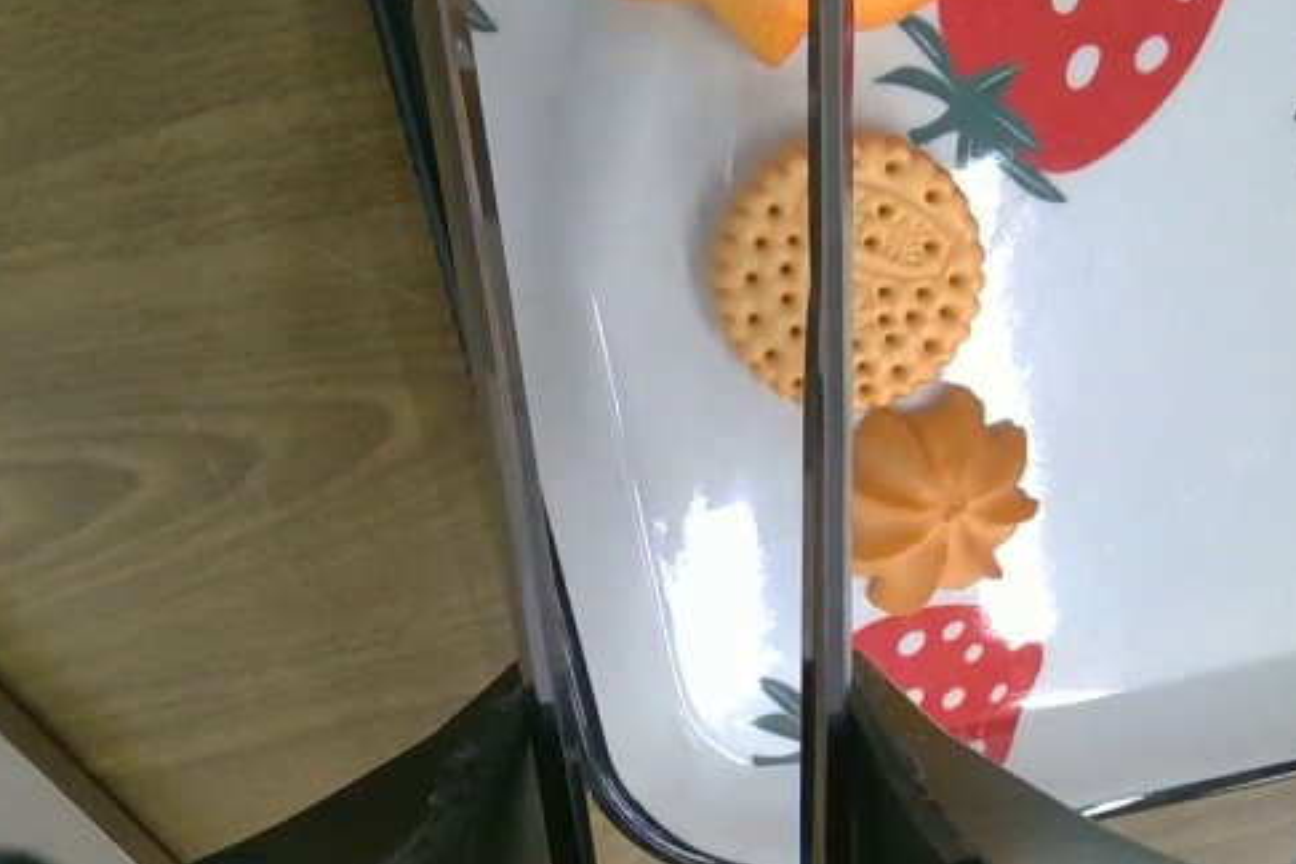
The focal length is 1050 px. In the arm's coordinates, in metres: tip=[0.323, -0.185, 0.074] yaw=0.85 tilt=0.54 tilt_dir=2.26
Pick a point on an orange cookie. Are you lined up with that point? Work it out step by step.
Orange cookie: at (940, 502)
Going straight down, the gripper lands at: (663, 539)
Offset right in the picture: about 0.052 m
Offset up in the picture: about 0.009 m
Picture right, in the arm's axes = (cos(yaw), sin(yaw)) = (cos(0.85), sin(0.85)) = (0.660, 0.751)
Picture up, in the arm's axes = (-sin(yaw), cos(yaw)) = (-0.751, 0.660)
Move = offset right * picture right + offset up * picture up = 0.052 * (0.660, 0.751) + 0.009 * (-0.751, 0.660) = (0.028, 0.045) m
Target = tip + move = (0.323, -0.185) + (0.028, 0.045) = (0.351, -0.140) m
Length of the move = sqrt(0.028^2 + 0.045^2) = 0.053 m
Lined up (within 0.02 m)? 0.053 >= 0.02, so no
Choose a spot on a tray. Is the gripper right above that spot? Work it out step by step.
Tray: at (1241, 350)
Going straight down, the gripper lands at: (663, 539)
Offset right in the picture: about 0.114 m
Offset up in the picture: about 0.035 m
Picture right, in the arm's axes = (cos(yaw), sin(yaw)) = (cos(0.85), sin(0.85)) = (0.660, 0.751)
Picture up, in the arm's axes = (-sin(yaw), cos(yaw)) = (-0.751, 0.660)
Move = offset right * picture right + offset up * picture up = 0.114 * (0.660, 0.751) + 0.035 * (-0.751, 0.660) = (0.049, 0.109) m
Target = tip + move = (0.323, -0.185) + (0.049, 0.109) = (0.372, -0.076) m
Length of the move = sqrt(0.049^2 + 0.109^2) = 0.120 m
Lined up (within 0.02 m)? 0.120 >= 0.02, so no
